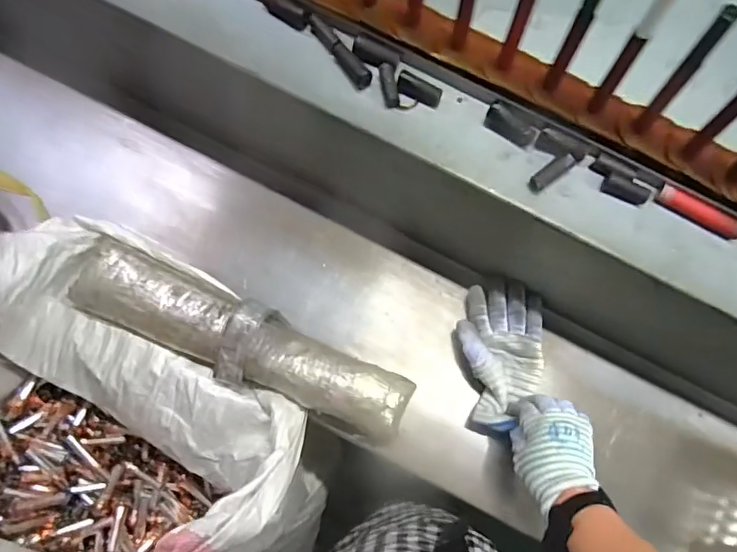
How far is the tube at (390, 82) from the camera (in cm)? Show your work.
Endpoints: (386, 61), (391, 109)
Actual span: about 4.9 cm
Span in the image = sqrt((391 - 386)^2 + (109 - 61)^2) = 48 px
Focal length: about 500 px
Depth = focal length * actual span / span in the image = 500 * 4.9 / 48 = 51.0 cm
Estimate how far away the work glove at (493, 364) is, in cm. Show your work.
Endpoints: (496, 281), (500, 434)
Actual span: about 19.4 cm
Span in the image = sqrt((500 - 496)^2 + (434 - 281)^2) = 153 px
Depth = focal length * actual span / span in the image = 500 * 19.4 / 153 = 63.4 cm
